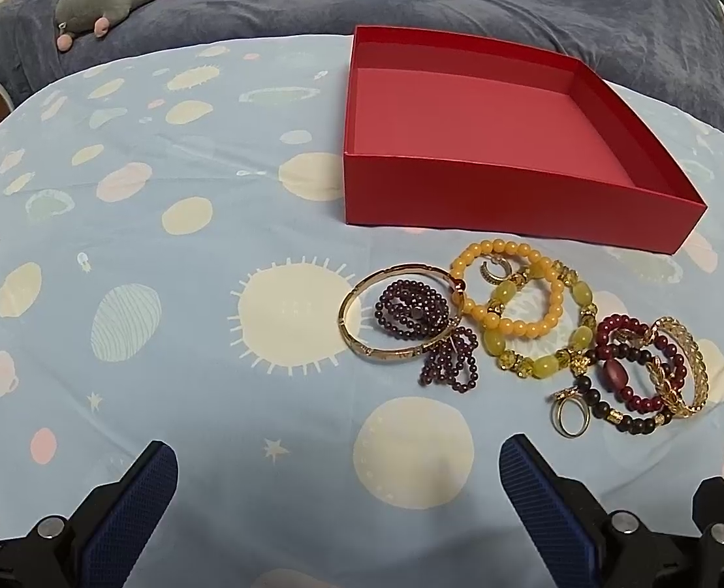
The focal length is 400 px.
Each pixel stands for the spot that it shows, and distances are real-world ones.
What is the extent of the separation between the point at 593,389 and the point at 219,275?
20.2 cm

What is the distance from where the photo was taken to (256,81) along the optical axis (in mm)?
355

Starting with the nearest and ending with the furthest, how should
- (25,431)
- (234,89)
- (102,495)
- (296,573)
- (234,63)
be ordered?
1. (102,495)
2. (296,573)
3. (25,431)
4. (234,89)
5. (234,63)

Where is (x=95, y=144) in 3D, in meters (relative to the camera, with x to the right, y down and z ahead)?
(-0.246, -0.147, 0.299)

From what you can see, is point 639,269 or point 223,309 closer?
point 223,309

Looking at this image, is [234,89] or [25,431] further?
[234,89]

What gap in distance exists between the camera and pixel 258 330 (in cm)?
18.9

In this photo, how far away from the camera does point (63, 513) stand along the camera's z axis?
4.95 inches

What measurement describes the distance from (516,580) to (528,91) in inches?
16.62

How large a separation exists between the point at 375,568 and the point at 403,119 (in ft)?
1.002

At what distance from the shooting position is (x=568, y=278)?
0.686 ft

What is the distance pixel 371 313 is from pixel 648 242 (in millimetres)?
198

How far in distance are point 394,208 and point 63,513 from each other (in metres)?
0.233

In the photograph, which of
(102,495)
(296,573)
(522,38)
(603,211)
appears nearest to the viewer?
(102,495)

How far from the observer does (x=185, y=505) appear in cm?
13.7

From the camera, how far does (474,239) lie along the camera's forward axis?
8.95 inches

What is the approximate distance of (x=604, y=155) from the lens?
298 mm

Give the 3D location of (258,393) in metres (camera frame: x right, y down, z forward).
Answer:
(-0.045, 0.044, 0.170)

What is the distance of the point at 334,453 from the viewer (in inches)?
6.11

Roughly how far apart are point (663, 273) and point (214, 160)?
13.00 inches

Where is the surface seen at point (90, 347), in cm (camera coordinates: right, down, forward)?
(-14.5, 2.6, 17.8)

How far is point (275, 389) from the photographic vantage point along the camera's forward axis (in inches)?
6.73

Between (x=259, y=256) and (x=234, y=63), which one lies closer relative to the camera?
(x=259, y=256)
